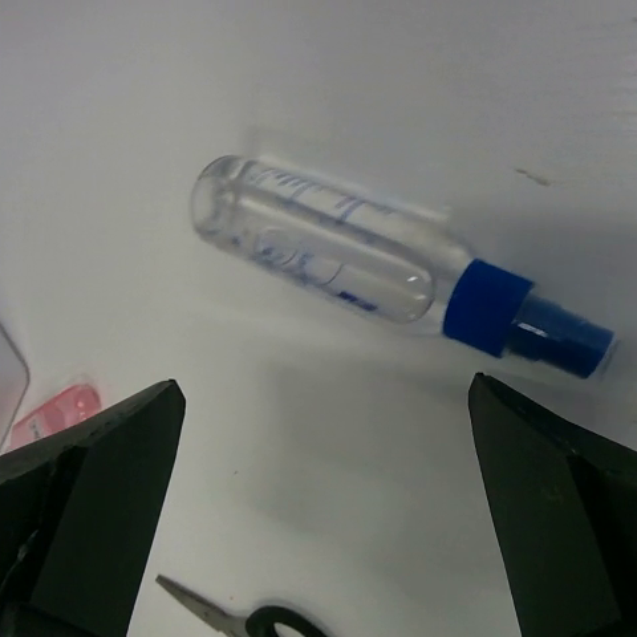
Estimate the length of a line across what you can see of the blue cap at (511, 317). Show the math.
True size ≈ 4.2 cm
Edges: (452, 293), (604, 356)
Apparent size = √((604 - 452)² + (356 - 293)²) = 165 px
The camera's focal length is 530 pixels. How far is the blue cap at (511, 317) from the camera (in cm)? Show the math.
Depth = focal length · true size / apparent size = 530 · 4.2 / 165 = 13.5 cm
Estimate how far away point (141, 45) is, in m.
0.210
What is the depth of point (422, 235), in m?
0.161
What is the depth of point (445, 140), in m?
0.152
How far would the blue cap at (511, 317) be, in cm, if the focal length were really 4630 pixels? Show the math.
Depth = focal length · true size / apparent size = 4630 · 4.2 / 165 = 117.9 cm
